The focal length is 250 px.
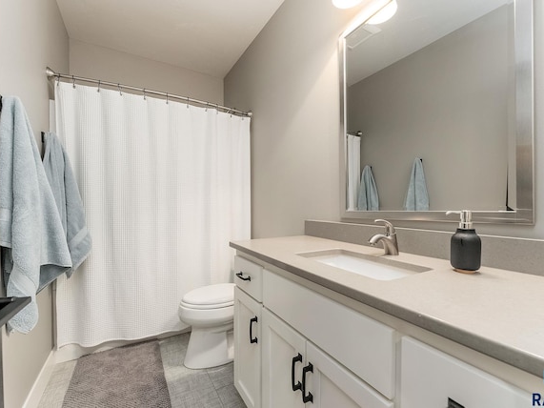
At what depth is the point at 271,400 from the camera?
99 cm

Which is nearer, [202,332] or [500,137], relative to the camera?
[500,137]

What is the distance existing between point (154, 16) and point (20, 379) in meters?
2.41

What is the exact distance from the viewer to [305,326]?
2.60 ft

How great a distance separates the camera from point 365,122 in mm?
1280

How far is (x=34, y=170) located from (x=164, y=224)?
95 centimetres

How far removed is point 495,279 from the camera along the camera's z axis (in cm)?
66

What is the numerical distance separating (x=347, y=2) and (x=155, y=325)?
2383 mm

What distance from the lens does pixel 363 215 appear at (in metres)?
1.26

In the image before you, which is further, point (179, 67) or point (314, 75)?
point (179, 67)

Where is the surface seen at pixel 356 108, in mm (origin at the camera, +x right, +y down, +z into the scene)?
(443, -502, 1305)

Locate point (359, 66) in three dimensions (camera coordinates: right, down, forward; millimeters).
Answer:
(450, -710, 1283)

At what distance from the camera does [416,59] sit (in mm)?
1056

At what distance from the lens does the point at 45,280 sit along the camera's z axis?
4.08 ft

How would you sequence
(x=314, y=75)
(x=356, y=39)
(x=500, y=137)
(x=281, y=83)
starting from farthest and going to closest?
(x=281, y=83) → (x=314, y=75) → (x=356, y=39) → (x=500, y=137)

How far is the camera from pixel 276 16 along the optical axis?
1.89 metres

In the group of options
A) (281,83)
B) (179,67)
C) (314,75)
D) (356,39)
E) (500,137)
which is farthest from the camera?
(179,67)

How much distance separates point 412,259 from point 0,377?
119 centimetres

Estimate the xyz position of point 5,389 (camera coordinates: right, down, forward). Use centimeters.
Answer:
(-107, 75, 99)

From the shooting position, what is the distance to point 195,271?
204 cm

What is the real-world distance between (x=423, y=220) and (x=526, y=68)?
0.56 m

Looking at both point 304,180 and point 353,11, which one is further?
point 304,180

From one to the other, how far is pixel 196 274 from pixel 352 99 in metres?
1.70
